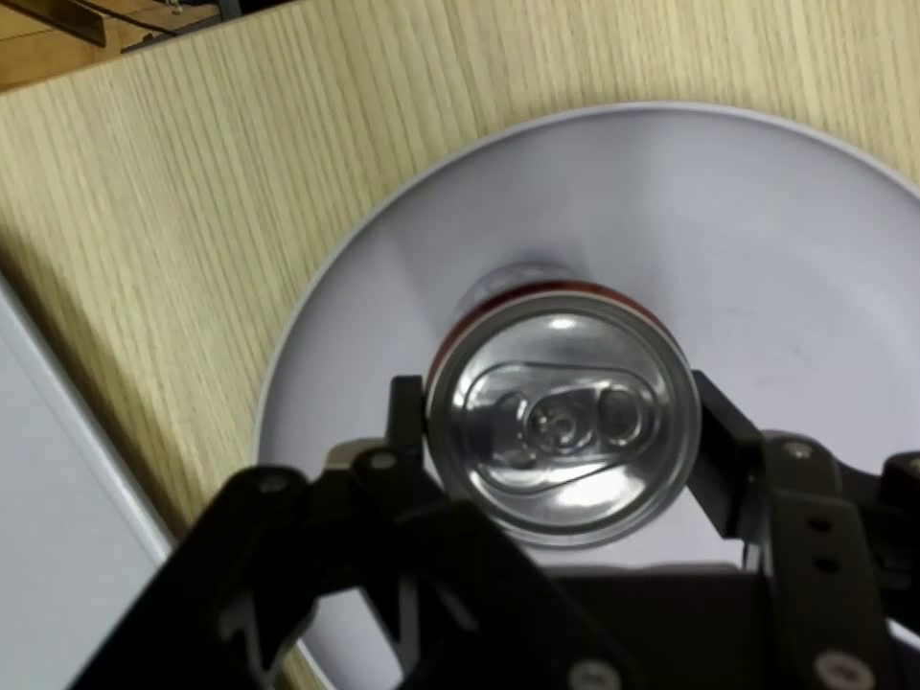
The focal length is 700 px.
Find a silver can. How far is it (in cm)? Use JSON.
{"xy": [563, 418], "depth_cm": 14.6}
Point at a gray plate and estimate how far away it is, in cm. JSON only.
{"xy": [819, 286], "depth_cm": 23.1}
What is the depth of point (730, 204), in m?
0.23
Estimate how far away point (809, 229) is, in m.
0.23
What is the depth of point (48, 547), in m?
0.28
